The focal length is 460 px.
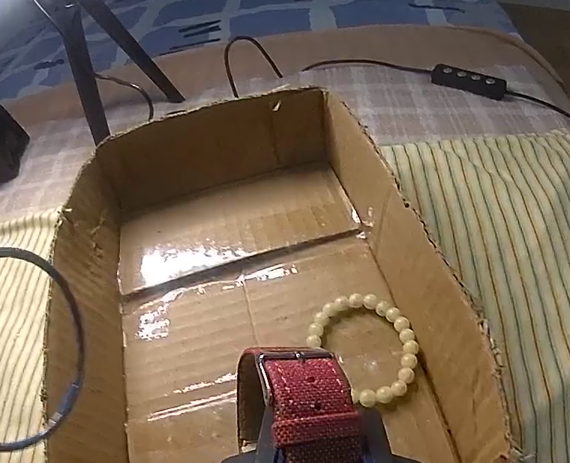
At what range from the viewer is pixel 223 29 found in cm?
61.2

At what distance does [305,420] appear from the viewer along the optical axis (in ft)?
0.312

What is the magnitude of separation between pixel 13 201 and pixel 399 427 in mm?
384

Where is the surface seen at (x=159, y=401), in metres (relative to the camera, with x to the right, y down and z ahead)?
(-0.067, 0.087, 0.223)

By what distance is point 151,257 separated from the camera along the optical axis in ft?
0.958

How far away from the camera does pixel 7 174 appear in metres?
0.417

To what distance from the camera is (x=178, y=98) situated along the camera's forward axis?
17.86 inches

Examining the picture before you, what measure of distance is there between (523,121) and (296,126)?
0.652 feet

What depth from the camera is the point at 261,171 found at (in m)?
0.331

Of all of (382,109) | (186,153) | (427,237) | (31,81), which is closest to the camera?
(427,237)

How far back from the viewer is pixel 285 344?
0.777 feet

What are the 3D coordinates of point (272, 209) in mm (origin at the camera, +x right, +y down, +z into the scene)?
(-8, -15, 304)

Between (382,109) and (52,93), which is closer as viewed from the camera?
(382,109)

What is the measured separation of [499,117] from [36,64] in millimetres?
728

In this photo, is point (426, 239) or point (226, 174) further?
point (226, 174)

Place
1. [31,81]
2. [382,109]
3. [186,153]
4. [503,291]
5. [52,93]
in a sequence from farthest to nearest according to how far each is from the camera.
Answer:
[31,81] → [52,93] → [382,109] → [186,153] → [503,291]

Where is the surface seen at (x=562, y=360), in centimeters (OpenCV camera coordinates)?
(14.6, 6.4, 20.4)

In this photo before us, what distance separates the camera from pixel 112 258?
28.7cm

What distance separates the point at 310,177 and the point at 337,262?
0.253ft

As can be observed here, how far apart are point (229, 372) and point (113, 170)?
16.3cm

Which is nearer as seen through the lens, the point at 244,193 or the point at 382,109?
the point at 244,193

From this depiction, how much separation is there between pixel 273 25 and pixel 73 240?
0.460m

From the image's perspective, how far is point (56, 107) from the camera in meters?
0.508
